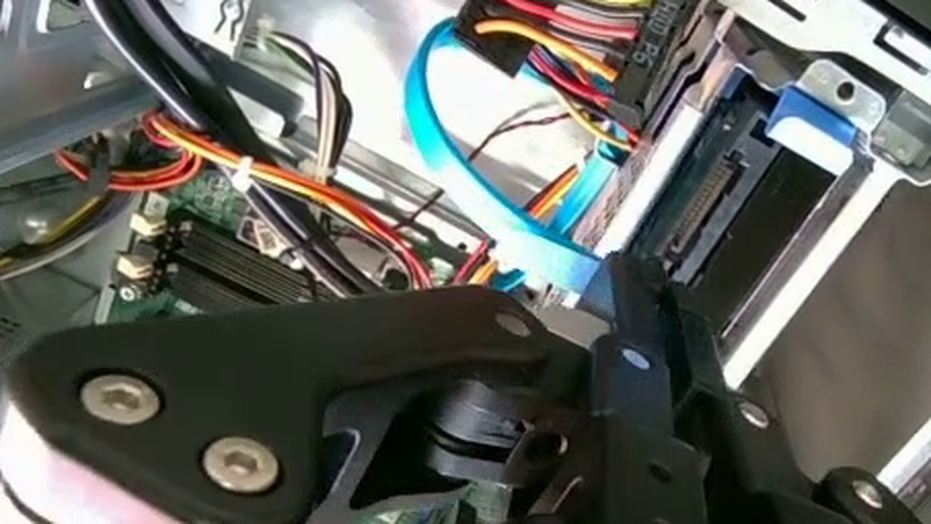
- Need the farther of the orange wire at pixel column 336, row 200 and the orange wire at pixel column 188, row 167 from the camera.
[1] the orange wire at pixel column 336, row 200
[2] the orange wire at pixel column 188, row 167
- 2
